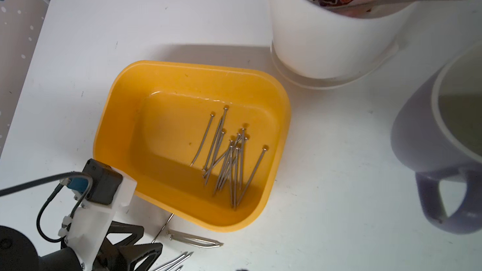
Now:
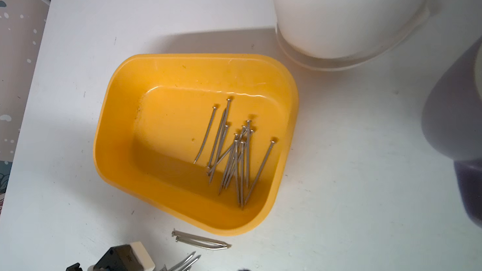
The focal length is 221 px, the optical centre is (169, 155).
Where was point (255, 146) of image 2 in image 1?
[248, 153]
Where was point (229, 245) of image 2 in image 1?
[221, 244]
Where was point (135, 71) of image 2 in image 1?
[138, 75]
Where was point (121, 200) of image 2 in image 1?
hidden
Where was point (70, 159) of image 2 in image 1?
[64, 156]
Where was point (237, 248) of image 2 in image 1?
[229, 246]
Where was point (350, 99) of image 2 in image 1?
[333, 115]
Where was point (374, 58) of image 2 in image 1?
[353, 81]
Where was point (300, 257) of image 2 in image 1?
[286, 255]
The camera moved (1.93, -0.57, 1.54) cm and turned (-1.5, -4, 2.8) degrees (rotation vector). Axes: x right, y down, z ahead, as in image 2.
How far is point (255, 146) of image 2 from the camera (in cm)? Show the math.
Same point in image 1: (248, 153)
Lens distortion: small
Without the rotation = (248, 153) rotated by (1.5, 4, -2.8) degrees = (266, 143)
Disparity in x = 266 - 255 = 11 px
Pixels from centre = 266 - 169 = 97 px
Depth = (focal length · move right - pixels from centre · move ahead) / disparity = (221 · 1.93 - 97 · 1.54) / 11 = (426.53 - 149.38) / 11 = 277.15 / 11 = 25.2 cm
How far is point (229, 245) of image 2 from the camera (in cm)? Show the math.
Same point in image 1: (221, 244)
Lens distortion: small, but non-square pixels can throw off triangulation
Depth ≈ 26.3 cm
